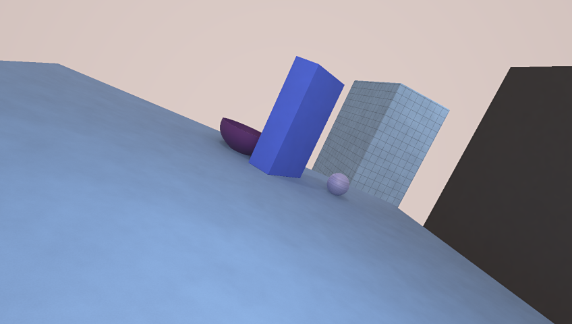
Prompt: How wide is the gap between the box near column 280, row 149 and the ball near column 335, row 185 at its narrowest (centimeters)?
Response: 6

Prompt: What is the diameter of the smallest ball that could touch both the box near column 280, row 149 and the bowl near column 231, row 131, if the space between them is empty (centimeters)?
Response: 1

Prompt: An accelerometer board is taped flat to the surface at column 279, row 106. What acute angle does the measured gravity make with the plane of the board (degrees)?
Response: 0

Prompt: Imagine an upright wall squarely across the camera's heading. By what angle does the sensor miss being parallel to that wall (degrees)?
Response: 8

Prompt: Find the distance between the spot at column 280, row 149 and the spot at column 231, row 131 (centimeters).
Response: 14

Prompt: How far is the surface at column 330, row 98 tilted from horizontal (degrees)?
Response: 90

